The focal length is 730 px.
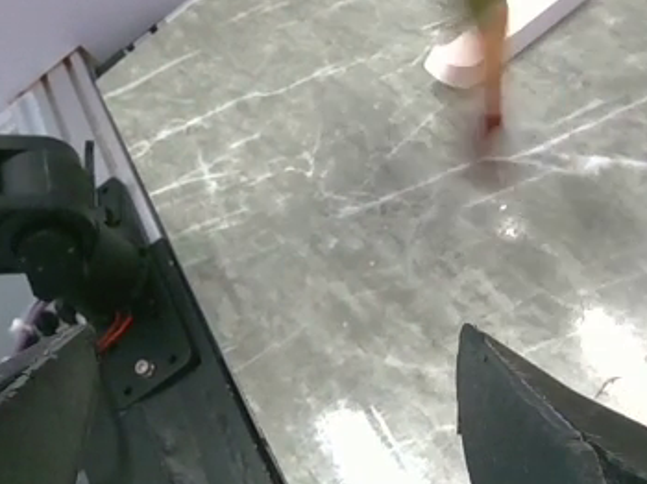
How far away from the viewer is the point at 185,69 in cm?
64.7

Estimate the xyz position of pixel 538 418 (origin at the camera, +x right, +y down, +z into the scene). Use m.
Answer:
(0.028, 0.023, 0.096)

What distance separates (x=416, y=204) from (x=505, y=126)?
0.077 meters

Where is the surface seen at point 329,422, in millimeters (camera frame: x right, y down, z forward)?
(4, 109, 440)

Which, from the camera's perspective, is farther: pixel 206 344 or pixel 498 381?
pixel 206 344

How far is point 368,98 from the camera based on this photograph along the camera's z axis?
0.542 meters

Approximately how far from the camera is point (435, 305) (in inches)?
17.55

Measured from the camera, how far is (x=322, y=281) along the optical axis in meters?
0.487

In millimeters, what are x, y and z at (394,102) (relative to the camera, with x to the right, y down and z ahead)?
(51, -101, 531)

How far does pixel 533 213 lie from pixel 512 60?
12.2 cm

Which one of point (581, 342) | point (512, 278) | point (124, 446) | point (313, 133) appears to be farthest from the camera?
point (313, 133)

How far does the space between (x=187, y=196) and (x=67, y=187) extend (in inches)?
5.45

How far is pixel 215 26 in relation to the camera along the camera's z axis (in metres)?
0.656

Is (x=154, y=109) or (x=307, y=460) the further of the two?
(x=154, y=109)

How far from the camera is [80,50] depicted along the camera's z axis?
72.5 cm

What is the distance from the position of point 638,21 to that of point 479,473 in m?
0.433

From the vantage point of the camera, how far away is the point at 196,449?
464 mm

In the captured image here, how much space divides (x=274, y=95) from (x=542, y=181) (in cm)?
23.2

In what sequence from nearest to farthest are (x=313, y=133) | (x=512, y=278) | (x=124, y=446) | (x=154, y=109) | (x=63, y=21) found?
(x=512, y=278) → (x=124, y=446) → (x=313, y=133) → (x=154, y=109) → (x=63, y=21)

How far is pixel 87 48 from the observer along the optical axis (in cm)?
72.8

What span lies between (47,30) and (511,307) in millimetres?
525

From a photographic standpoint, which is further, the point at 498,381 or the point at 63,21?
the point at 63,21

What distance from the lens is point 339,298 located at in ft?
1.563
